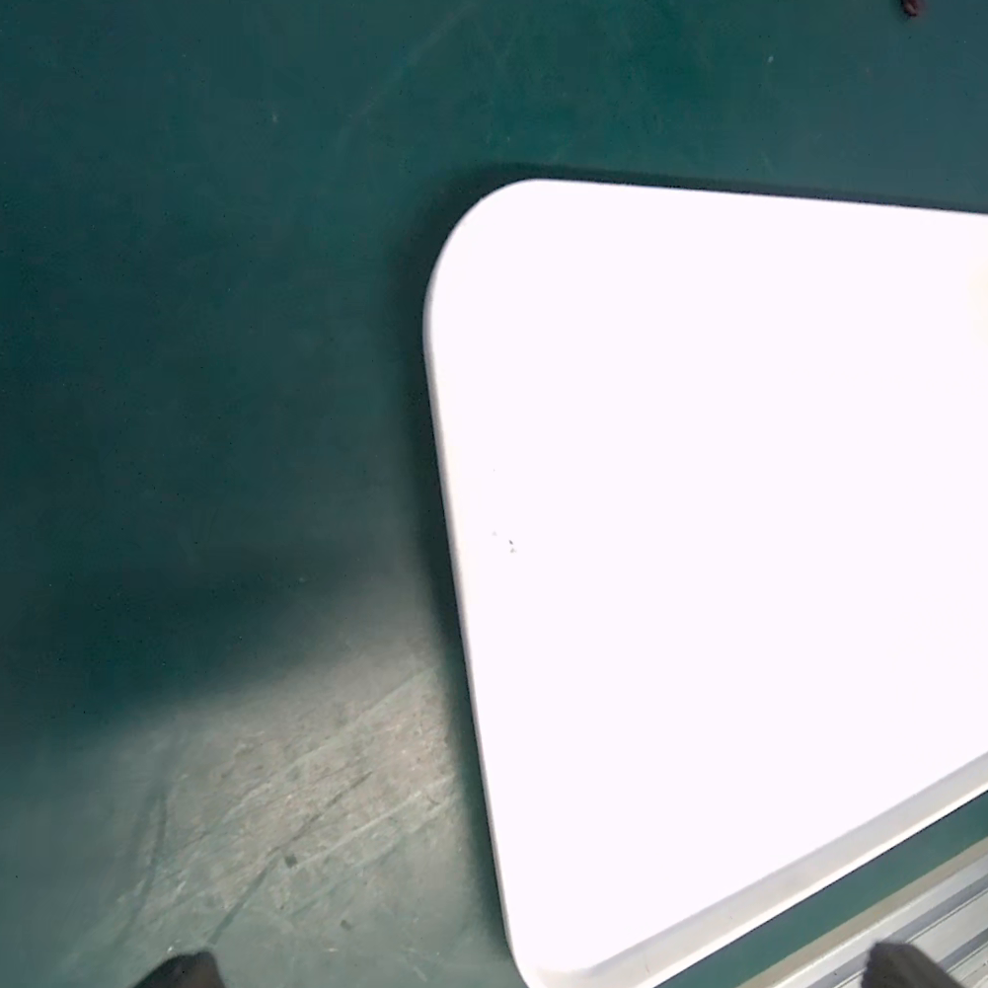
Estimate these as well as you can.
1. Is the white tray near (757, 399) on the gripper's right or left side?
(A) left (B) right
B
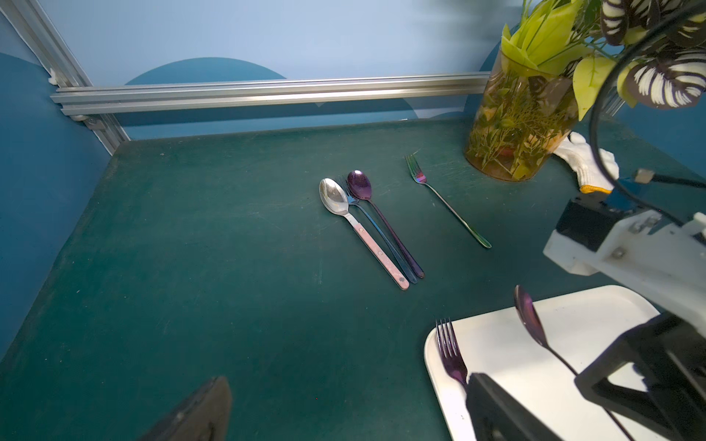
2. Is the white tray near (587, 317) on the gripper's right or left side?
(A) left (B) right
B
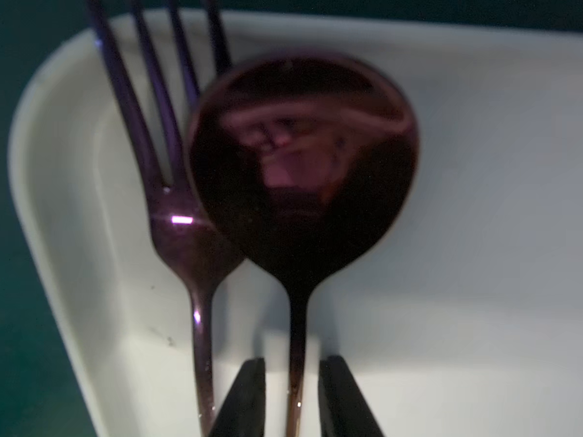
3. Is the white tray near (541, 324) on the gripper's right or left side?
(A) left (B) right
B
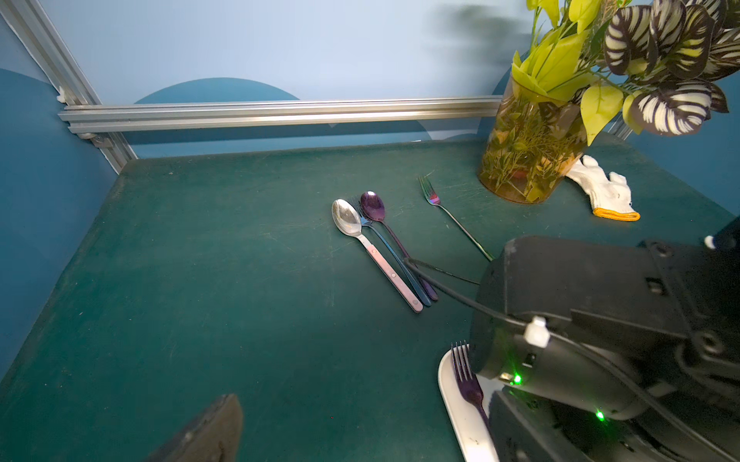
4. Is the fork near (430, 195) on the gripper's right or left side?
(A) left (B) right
B
